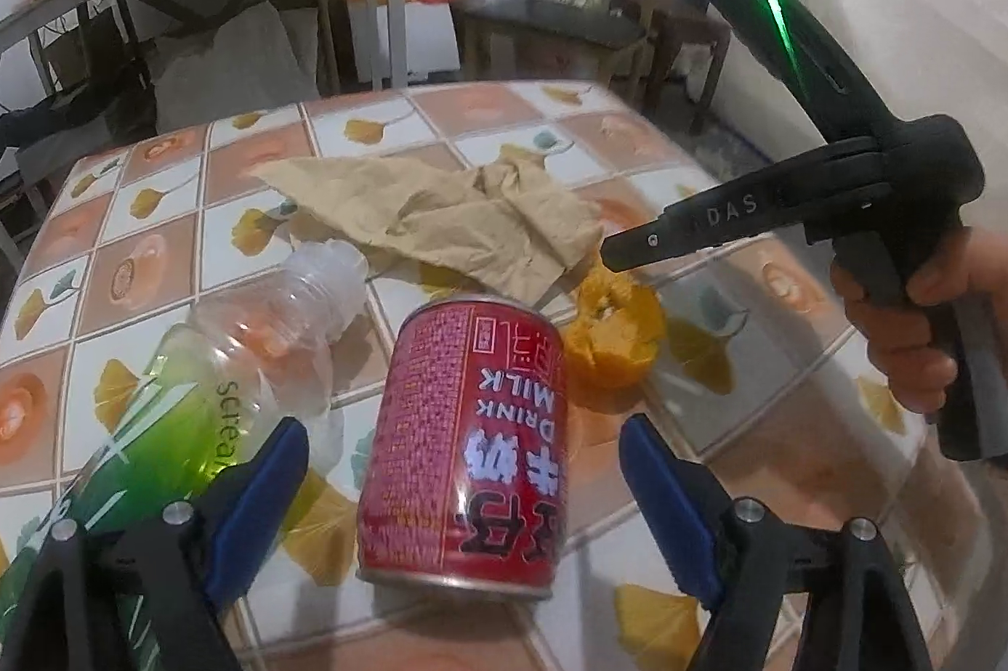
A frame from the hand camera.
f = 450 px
**With respect to the red can at 464,494, where is the brown paper at 501,224 in depth from the camera: closer or farther?**
farther

**Picture-wise, is the brown paper at 501,224 up or down from the red can at 464,494?**
up

**Is the red can at 464,494 small enough across to fit between gripper fingers set to 40 mm? Reply YES or NO.**
NO

